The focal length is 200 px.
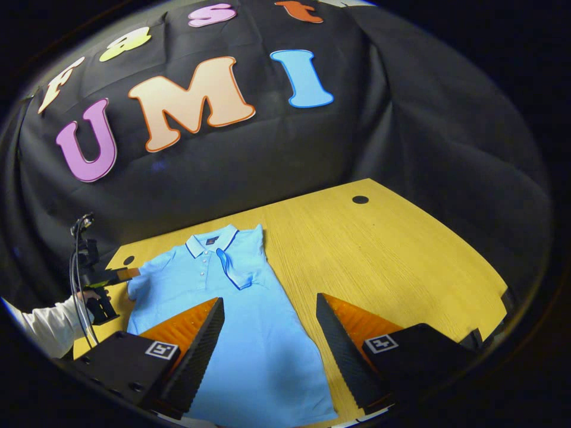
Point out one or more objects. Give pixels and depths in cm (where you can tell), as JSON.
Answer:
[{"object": "shirt", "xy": [248, 339], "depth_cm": 24.6}, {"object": "white sleeve", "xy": [46, 324]}, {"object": "collar", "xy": [210, 241], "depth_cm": 51.5}]

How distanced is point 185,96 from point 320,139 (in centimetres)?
47.0

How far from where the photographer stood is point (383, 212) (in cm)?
50.4

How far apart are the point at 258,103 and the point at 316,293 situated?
0.59m

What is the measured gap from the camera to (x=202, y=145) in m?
0.50

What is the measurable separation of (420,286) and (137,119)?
868 mm

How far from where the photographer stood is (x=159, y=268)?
0.43 metres

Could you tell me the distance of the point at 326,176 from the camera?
682 millimetres

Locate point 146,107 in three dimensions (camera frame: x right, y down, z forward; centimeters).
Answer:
(-40.9, -38.1, 37.3)

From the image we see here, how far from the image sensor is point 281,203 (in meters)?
0.66

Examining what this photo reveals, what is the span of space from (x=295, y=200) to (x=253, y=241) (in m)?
0.26

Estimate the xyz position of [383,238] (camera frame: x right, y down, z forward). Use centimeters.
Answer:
(23.7, 6.3, 41.3)

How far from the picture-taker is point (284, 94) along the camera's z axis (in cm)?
49.7

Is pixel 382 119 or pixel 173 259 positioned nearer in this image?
pixel 173 259

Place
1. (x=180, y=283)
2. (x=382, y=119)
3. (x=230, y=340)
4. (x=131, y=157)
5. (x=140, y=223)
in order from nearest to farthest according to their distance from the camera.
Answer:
(x=230, y=340) → (x=180, y=283) → (x=131, y=157) → (x=140, y=223) → (x=382, y=119)

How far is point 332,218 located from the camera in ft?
1.72

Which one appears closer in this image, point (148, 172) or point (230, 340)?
point (230, 340)

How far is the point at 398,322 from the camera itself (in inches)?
8.77
